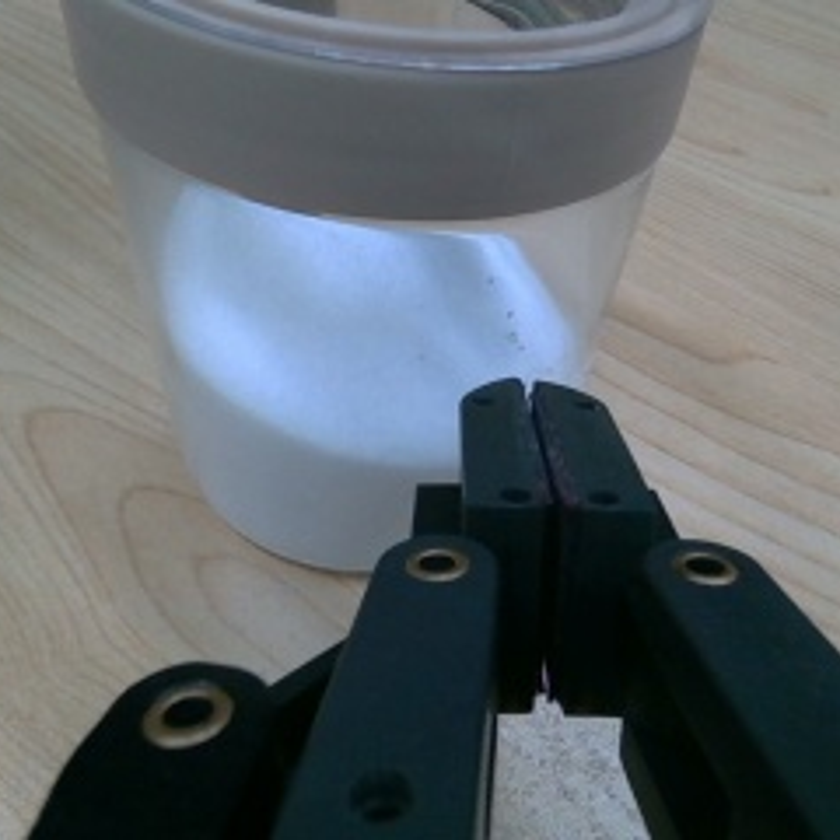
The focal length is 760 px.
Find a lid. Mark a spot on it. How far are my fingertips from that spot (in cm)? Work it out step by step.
Where the fingertips would meet: pixel (524, 464), depth ~ 11.2 cm
Lid: pixel (386, 110), depth ~ 7.1 cm
Forward = object depth - fingertip depth = 7.1 - 11.2 = -4.1 cm
Right of the fingertips ~ -1.6 cm
Down from the fingertips ~ -3.5 cm
Total distance = sqrt(forward**2 + right**2 + down**2) = sqrt((-4.1)**2 + (-1.6)**2 + (-3.5)**2) = 5.6 cm
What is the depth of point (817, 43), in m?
0.34
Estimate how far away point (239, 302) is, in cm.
10.2
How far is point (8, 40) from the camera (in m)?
0.26
